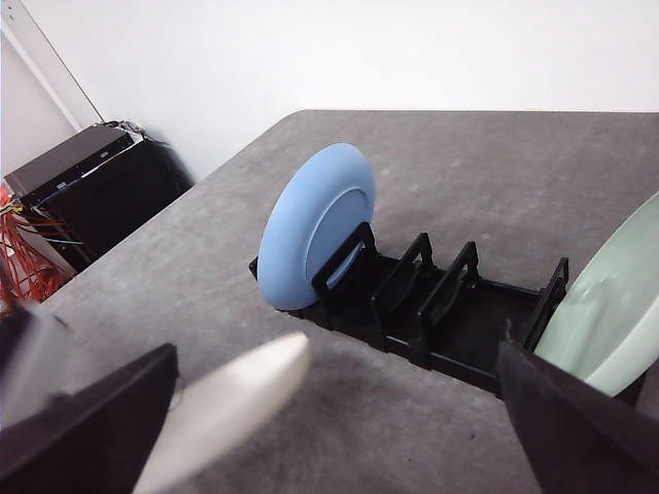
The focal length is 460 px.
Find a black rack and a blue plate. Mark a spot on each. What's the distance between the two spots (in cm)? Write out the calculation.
Black rack: pixel (434, 316), depth ≈ 45.6 cm
Blue plate: pixel (327, 198), depth ≈ 45.7 cm
Gap across the image ≈ 15.6 cm
Depth gap = 45.7 - 45.6 = 0.1 cm
Distance = sqrt(gap across the image^2 + depth gap^2) = sqrt(15.6^2 + 0.1^2) = 15.6 cm
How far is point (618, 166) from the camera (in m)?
0.580
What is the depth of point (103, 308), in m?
0.749
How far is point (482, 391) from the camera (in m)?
0.420
